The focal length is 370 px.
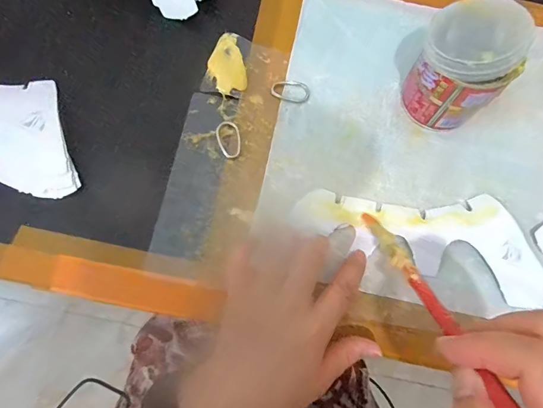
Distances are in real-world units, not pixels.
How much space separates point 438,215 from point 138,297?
25.1 cm

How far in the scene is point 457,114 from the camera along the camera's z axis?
11.59 inches

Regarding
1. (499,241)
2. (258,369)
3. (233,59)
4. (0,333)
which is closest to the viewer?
(258,369)

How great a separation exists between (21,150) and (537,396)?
36.3cm

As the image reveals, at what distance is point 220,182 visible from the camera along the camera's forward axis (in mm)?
314

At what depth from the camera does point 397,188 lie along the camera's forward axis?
31.2 centimetres

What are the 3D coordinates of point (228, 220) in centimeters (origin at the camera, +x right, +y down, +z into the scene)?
(-3.5, 1.4, 30.6)

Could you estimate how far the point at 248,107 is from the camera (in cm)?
33.0

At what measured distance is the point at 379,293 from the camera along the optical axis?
0.296 m

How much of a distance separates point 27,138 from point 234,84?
0.577ft

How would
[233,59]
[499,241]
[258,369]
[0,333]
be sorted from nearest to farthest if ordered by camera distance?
[258,369] → [499,241] → [233,59] → [0,333]

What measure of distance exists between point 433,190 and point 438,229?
0.034 meters

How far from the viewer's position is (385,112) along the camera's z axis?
1.081 feet

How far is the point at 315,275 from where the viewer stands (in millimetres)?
260

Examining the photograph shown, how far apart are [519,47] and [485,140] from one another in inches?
3.86

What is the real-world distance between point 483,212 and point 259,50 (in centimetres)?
23.8

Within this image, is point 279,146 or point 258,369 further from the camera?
point 279,146

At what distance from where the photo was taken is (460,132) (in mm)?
326

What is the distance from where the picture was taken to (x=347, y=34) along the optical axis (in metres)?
0.347

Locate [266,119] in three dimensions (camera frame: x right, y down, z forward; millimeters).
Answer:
(-4, -73, 326)

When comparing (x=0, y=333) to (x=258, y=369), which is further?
(x=0, y=333)

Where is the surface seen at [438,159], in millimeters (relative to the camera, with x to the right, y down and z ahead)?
(143, -38, 321)
